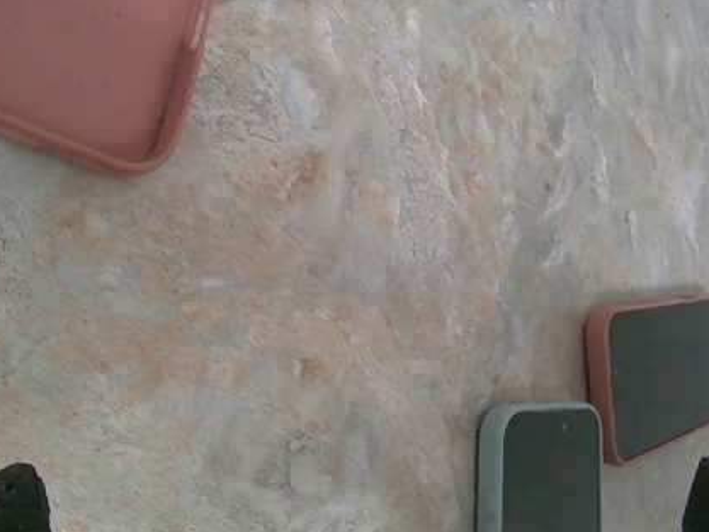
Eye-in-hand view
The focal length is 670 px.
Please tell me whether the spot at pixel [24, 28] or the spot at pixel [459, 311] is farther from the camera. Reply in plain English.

The spot at pixel [459, 311] is more distant.

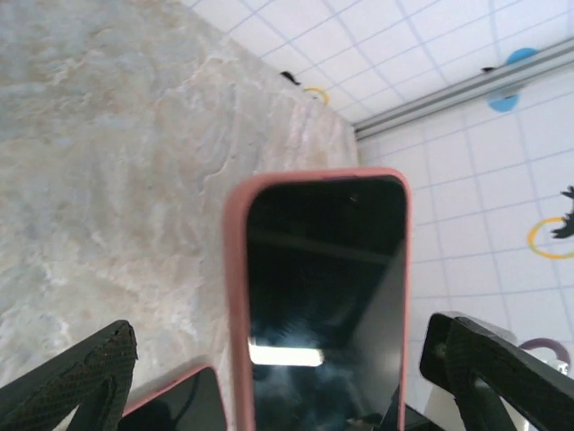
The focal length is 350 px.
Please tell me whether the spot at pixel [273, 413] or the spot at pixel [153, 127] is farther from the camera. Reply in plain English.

The spot at pixel [153, 127] is more distant.

